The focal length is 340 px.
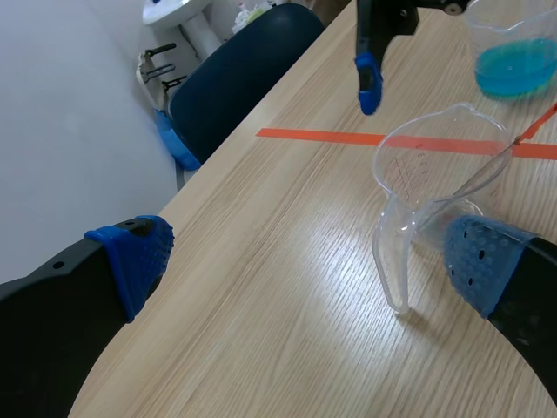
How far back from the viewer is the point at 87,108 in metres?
1.33

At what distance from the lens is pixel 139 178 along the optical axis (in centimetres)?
146.6

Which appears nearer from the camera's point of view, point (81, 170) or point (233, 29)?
point (81, 170)

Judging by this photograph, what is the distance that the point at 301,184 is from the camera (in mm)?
428

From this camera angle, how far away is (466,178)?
32.7 cm

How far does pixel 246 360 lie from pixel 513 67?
388mm

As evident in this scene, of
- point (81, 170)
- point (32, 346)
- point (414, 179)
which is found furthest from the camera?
point (81, 170)

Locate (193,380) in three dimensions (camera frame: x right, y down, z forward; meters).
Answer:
(-0.080, 0.151, 0.312)

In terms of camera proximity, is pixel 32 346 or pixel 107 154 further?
pixel 107 154

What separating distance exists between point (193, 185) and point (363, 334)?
0.36 m

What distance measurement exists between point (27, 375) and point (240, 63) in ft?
2.38

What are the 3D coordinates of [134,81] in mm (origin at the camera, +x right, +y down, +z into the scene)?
(-920, -844, 2131)

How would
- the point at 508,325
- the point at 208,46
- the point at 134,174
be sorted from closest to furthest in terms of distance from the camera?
1. the point at 508,325
2. the point at 134,174
3. the point at 208,46

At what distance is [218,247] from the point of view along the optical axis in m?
0.42

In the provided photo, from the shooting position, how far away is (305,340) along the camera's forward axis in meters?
0.29

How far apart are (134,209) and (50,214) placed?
437 millimetres

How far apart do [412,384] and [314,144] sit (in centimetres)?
31.9

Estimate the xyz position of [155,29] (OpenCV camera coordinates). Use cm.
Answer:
(-80.9, -120.2, 218.2)

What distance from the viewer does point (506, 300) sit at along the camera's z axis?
8.5cm

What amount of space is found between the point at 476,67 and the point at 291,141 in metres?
0.24

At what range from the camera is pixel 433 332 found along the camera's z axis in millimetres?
252

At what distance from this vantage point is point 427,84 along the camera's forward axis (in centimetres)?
44.9

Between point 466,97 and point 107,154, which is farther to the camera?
point 107,154
